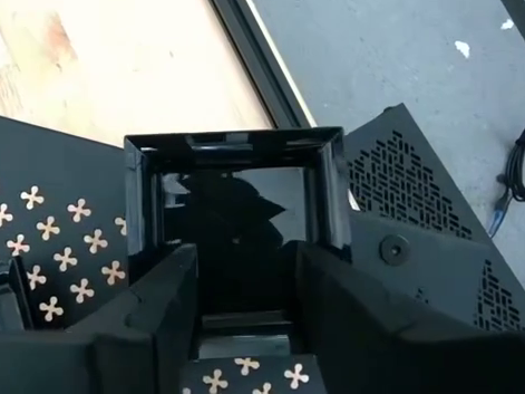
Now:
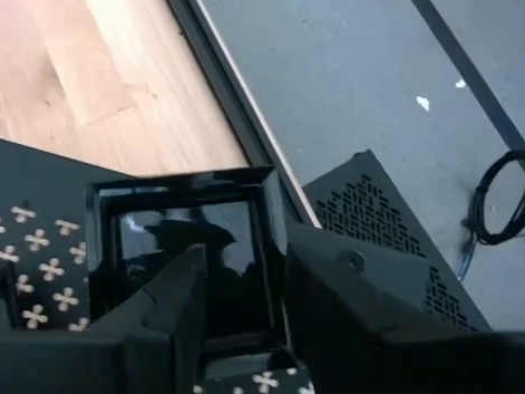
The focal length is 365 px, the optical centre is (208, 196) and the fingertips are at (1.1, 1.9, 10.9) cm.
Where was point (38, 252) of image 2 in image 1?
[50, 241]
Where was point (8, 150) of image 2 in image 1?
[13, 128]
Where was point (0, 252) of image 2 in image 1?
[11, 242]
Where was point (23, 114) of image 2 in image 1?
[35, 78]
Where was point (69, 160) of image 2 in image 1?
[81, 139]
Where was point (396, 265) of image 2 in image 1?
[445, 251]
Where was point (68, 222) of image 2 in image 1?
[80, 208]
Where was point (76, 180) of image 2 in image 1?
[88, 161]
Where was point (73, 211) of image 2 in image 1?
[85, 195]
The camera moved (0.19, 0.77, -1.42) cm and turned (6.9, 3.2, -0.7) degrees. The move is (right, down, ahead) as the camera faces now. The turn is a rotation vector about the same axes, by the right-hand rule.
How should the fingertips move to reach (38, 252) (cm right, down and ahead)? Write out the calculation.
In image 1: (50, 241)
Lens distortion: small
Corrected for the turn = (50, 241) rotated by (-6.9, -3.2, 0.7) degrees = (20, 286)
Parallax in y = 286 - 252 = 34 px
Pixels from centre = 286 - 196 = 90 px
Depth = (focal length × move down - pixels from centre × move ahead) / parallax = (365 × 0.77 - 90 × (-1.42)) / 34 = (281.05 - (-127.8)) / 34 = 408.85 / 34 = 12.0 cm
Right of the camera = (x - centre x) × depth / focal length = (38 - 208) × 12.0 / 365 = -5.6 cm
Down from the camera = (y - centre y) × depth / focal length = (252 - 196) × 12.0 / 365 = 1.8 cm
From the fingertips = (right, down, depth) - fingertips = (-5.6, 1.8, 12.0) - (1.1, 1.9, 10.9) = (-6.7, -0.1, 1.1) cm
Between the fingers? no
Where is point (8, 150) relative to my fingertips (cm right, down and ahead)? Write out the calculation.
In image 1: (13, 128)
Lens distortion: small
Corrected for the turn = (13, 128) rotated by (-6.9, -3.2, 0.7) degrees = (-10, 169)
Parallax in y = 169 - 150 = 19 px
Pixels from centre = 169 - 196 = -27 px
Depth = (focal length × move down - pixels from centre × move ahead) / parallax = (365 × 0.77 - (-27) × (-1.42)) / 19 = (281.05 - 38.34) / 19 = 242.71 / 19 = 12.8 cm
Right of the camera = (x - centre x) × depth / focal length = (8 - 208) × 12.8 / 365 = -7.0 cm
Down from the camera = (y - centre y) × depth / focal length = (150 - 196) × 12.8 / 365 = -1.6 cm
From the fingertips = (right, down, depth) - fingertips = (-7.0, -1.6, 12.8) - (1.1, 1.9, 10.9) = (-8.1, -3.5, 1.9) cm
Between the fingers? no
